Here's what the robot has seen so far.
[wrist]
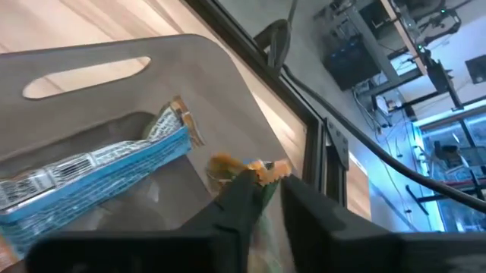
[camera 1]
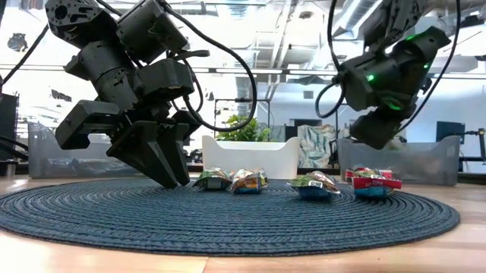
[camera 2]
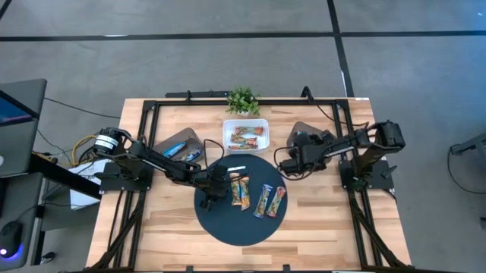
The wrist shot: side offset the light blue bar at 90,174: 9.0cm left
